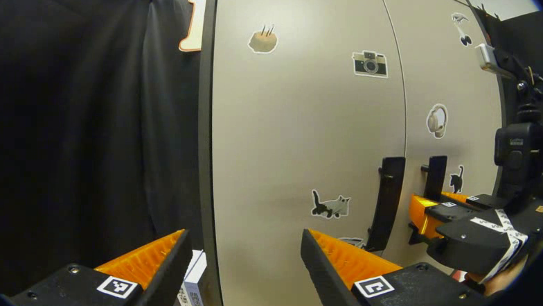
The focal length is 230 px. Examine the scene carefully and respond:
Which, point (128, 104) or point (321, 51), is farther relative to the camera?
point (128, 104)

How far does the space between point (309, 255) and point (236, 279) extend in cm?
24.2

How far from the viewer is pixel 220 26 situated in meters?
0.246

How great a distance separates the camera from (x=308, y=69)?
0.828 ft

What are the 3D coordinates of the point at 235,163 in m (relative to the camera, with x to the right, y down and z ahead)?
(-0.044, 0.015, 0.270)

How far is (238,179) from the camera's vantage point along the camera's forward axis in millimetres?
273

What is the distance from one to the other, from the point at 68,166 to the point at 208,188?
0.421 m

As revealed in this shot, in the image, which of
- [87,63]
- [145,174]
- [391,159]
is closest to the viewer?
[391,159]

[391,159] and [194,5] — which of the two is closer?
[391,159]

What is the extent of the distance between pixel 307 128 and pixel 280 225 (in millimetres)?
148

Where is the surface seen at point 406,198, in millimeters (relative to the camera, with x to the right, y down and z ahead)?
(193, 77, 268)

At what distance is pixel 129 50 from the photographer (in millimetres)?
582

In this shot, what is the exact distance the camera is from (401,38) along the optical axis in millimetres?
235

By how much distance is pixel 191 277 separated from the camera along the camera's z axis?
44.2 cm

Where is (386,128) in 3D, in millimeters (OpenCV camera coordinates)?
(148, -32, 257)

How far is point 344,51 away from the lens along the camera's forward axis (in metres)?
0.247

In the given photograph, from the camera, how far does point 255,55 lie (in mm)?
252

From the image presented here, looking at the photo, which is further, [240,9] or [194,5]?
[194,5]

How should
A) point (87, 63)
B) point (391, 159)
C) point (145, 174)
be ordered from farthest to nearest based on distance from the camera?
1. point (145, 174)
2. point (87, 63)
3. point (391, 159)

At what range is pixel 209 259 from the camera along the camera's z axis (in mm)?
293

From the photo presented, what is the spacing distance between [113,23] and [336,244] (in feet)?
2.753

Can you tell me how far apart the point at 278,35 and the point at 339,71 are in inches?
3.64

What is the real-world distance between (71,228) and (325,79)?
66.0 centimetres
